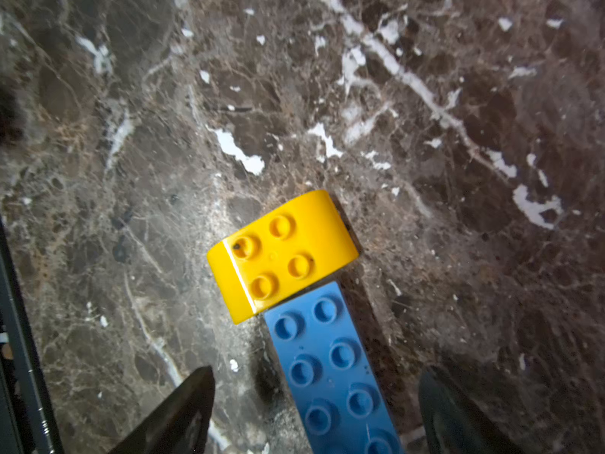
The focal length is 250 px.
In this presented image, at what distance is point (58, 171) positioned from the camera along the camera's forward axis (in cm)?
14.7

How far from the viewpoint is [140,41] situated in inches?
5.75

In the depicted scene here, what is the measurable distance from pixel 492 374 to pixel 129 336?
16.9 centimetres

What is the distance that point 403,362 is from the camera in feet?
0.35

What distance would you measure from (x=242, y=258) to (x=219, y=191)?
0.04m

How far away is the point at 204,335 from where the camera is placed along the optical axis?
0.12 metres

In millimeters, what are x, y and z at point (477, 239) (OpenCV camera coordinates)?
(77, 5, 107)

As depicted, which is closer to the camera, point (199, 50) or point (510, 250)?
point (510, 250)

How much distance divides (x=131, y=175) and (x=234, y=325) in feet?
0.30

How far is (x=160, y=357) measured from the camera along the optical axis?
0.13 m

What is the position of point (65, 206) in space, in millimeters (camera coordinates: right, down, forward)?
(-127, -10, 144)

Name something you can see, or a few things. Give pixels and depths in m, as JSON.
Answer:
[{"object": "oblong loose blue brick", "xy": [331, 365], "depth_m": 0.094}]

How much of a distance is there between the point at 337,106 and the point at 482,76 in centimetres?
6.6

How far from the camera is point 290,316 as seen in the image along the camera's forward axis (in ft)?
0.31

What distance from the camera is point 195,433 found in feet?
0.27

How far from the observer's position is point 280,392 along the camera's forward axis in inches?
4.54

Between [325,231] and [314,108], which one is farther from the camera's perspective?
[314,108]

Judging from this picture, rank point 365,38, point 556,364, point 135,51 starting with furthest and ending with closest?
1. point 135,51
2. point 365,38
3. point 556,364
